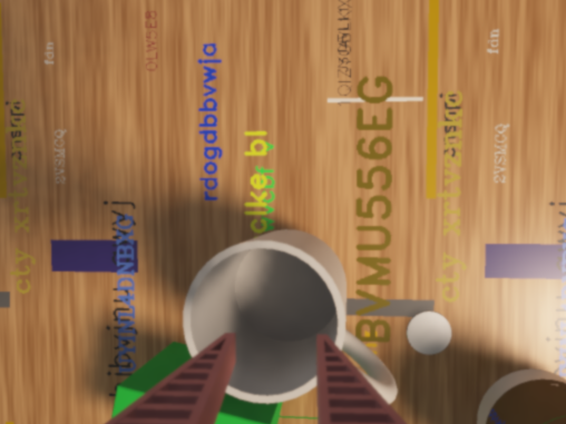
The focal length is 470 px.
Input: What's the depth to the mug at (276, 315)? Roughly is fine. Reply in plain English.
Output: From where the picture was taken, the mug at (276, 315) is about 26 centimetres away.
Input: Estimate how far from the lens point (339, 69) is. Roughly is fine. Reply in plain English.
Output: Point (339, 69) lies at roughly 26 centimetres from the camera.
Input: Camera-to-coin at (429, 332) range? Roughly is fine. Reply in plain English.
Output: From the lens, the coin at (429, 332) is about 25 centimetres away.
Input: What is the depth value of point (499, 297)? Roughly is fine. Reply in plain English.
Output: The scene depth at point (499, 297) is 25 centimetres.
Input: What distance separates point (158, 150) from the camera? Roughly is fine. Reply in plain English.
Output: The camera sees point (158, 150) at a depth of 28 centimetres.
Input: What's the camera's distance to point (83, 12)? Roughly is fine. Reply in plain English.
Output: The distance from the camera to point (83, 12) is 28 centimetres.
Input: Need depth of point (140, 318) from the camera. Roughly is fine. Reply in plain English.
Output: Along the camera's viewing axis, point (140, 318) is 28 centimetres out.
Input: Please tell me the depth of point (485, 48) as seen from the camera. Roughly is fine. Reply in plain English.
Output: The camera's distance to point (485, 48) comes out to 25 centimetres.
